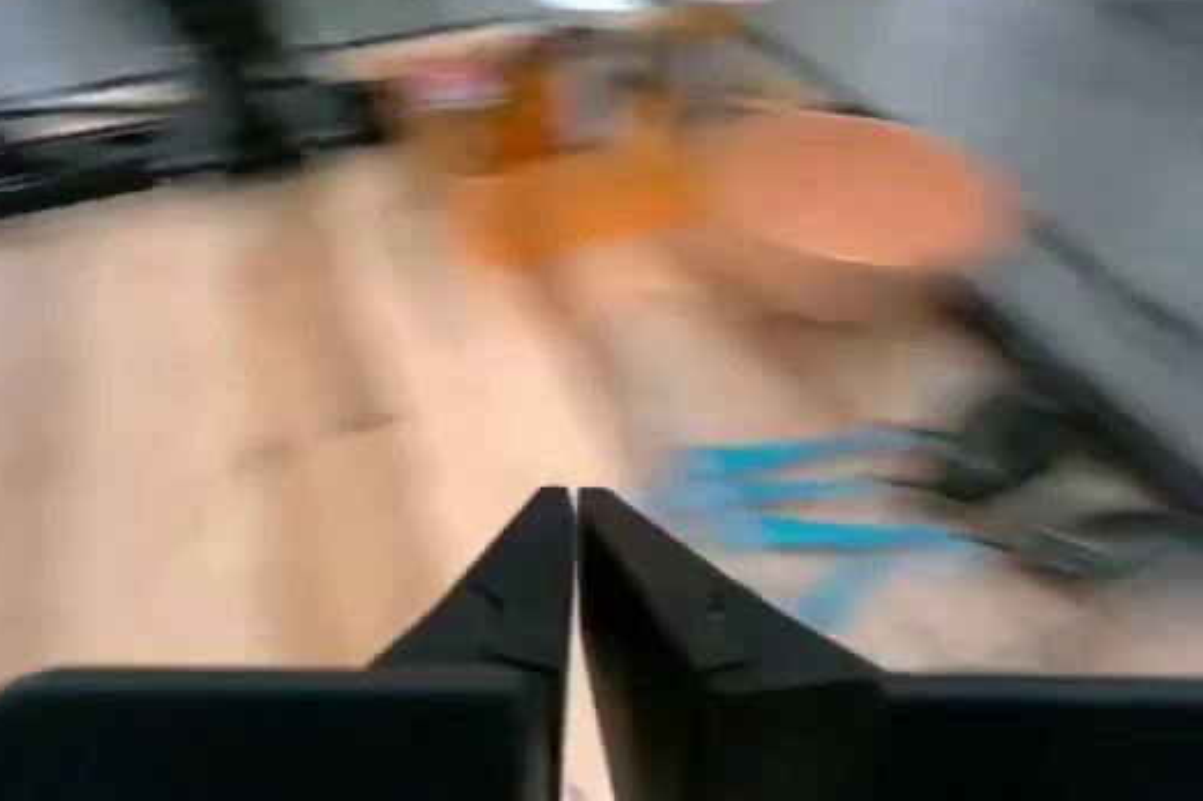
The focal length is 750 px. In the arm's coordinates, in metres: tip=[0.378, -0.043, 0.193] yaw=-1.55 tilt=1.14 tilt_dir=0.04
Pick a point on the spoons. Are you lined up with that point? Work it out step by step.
Spoons: at (850, 534)
Where the gripper would land if lowered vertically: below the picture
Gap right in the picture ≈ 0.140 m
Gap up in the picture ≈ 0.128 m
Picture right, in the arm's axes = (cos(yaw), sin(yaw)) = (cos(-1.55), sin(-1.55)) = (0.021, -1.000)
Picture up, in the arm's axes = (-sin(yaw), cos(yaw)) = (1.000, 0.021)
Move = gap right × picture right + gap up × picture up = 0.140 × (0.021, -1.000) + 0.128 × (1.000, 0.021) = (0.131, -0.137) m
Target = tip + move = (0.378, -0.043) + (0.131, -0.137) = (0.509, -0.180) m
Length of the move = √(0.131² + (-0.137)²) = 0.190 m
Lined up (within 0.02 m)? 0.190 ≥ 0.02, so no
